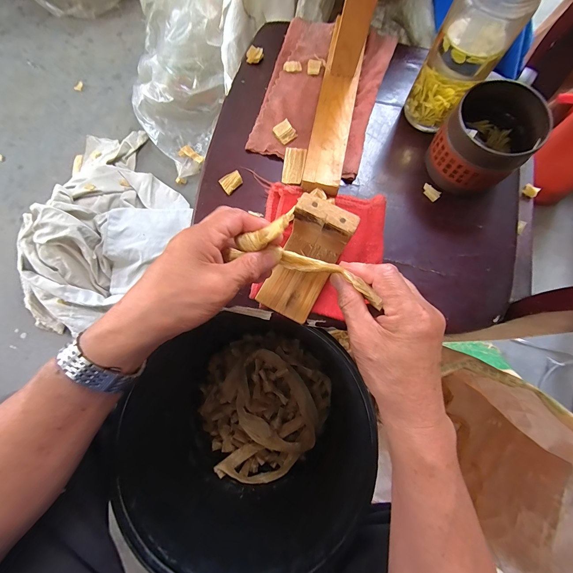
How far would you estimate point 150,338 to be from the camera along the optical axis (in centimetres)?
20.6

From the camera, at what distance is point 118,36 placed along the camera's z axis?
3.222 feet

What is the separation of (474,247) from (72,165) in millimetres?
1077

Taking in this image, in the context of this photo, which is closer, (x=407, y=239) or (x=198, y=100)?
(x=407, y=239)

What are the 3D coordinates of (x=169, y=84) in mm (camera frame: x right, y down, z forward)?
(-310, -537, 749)

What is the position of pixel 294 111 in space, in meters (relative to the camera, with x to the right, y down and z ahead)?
(0.011, -0.234, 0.379)

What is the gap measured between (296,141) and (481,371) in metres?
0.373

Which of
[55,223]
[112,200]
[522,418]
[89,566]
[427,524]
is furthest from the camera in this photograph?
[112,200]

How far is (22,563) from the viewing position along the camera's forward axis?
24.3 cm

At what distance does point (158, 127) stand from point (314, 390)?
86.7cm

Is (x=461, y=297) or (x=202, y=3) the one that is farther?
(x=202, y=3)

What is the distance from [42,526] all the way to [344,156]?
1.599 ft

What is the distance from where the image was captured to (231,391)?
1.916ft

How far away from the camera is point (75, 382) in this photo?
19.7cm

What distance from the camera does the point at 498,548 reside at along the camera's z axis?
1.655 feet

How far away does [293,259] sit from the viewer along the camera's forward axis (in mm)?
265

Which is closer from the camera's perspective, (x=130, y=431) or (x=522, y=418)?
(x=130, y=431)

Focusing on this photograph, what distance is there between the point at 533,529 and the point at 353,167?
2.073 feet

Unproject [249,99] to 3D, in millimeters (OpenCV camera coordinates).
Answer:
(-51, -253, 384)

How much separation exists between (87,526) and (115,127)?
101.7cm

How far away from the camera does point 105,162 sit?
2.773 feet

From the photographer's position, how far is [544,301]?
27.6cm

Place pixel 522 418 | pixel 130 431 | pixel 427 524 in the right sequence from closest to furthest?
pixel 427 524 < pixel 130 431 < pixel 522 418
